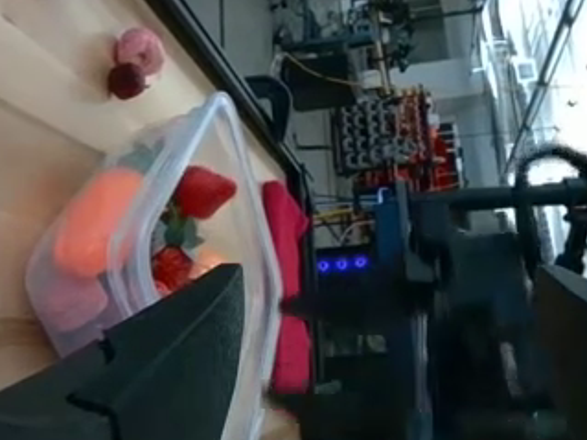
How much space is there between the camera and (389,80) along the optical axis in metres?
4.577

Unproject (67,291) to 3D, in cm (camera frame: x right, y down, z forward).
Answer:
(-9.6, 3.0, 26.3)

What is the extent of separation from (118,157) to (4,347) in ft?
0.390

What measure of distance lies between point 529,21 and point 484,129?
0.874m

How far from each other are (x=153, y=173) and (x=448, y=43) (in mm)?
4599

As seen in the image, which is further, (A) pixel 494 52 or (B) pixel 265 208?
(A) pixel 494 52

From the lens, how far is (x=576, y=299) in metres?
0.088

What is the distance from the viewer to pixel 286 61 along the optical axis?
4.610 metres

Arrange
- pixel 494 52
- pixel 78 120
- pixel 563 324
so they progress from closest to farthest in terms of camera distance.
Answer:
pixel 563 324 → pixel 78 120 → pixel 494 52

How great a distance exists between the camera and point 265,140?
2.246 feet

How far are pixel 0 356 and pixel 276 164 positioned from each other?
1.692ft

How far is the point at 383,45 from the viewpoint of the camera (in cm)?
448.2

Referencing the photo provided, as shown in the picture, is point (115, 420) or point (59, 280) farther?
point (59, 280)

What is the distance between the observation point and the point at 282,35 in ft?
14.735

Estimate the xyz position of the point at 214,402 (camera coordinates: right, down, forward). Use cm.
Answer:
(-1.1, 2.7, 9.1)

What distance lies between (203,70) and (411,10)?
430.5cm

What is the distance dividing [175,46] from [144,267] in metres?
0.260

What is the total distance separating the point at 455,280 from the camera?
12.97 inches

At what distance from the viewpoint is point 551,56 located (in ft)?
13.718

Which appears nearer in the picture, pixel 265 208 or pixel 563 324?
pixel 563 324

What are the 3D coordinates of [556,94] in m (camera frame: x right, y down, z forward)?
(1.970, -0.935, 4.269)

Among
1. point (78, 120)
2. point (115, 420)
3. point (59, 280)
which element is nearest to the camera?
point (115, 420)

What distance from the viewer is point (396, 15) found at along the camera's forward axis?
438.5 centimetres
